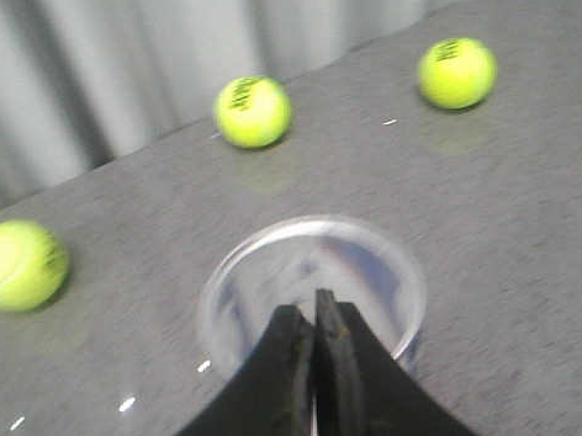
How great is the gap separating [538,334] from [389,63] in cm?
36.2

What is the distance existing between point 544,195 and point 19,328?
43.6 centimetres

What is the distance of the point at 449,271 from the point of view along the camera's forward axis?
461 millimetres

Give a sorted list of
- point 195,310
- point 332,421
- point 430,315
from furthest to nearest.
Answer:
point 195,310, point 430,315, point 332,421

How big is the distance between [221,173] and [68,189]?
0.150m

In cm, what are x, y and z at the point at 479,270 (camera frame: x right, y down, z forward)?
(14.3, 4.0, 45.8)

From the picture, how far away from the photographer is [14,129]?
0.558 meters

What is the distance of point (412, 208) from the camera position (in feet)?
1.676

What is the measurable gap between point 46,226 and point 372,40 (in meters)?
0.418

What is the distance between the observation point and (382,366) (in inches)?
3.67

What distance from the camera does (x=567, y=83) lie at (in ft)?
1.964

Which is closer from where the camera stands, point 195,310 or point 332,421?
point 332,421

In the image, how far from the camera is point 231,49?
61.2 cm

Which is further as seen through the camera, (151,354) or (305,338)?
(151,354)

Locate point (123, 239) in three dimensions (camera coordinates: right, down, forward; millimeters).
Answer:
(-145, 19, 534)

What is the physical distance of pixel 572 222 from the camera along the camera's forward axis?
18.77 inches

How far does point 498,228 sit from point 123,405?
31.2cm

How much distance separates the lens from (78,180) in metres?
0.600

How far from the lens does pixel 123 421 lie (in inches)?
16.33

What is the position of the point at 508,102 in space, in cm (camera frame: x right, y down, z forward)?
(21.5, -11.4, 59.1)

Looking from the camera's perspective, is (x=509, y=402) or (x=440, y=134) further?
(x=440, y=134)

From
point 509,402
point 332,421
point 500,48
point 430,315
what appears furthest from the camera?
point 500,48

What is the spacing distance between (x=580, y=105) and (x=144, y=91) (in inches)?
16.69
